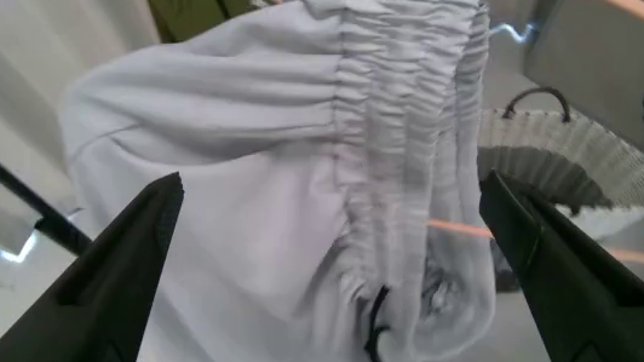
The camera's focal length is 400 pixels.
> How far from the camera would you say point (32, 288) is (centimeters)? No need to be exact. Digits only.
140
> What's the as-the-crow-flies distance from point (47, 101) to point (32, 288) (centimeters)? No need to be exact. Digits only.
72
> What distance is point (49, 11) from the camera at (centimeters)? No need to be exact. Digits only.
104
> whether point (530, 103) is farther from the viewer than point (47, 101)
yes
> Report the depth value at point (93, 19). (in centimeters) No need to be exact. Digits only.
111
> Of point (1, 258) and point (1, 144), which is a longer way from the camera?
point (1, 258)
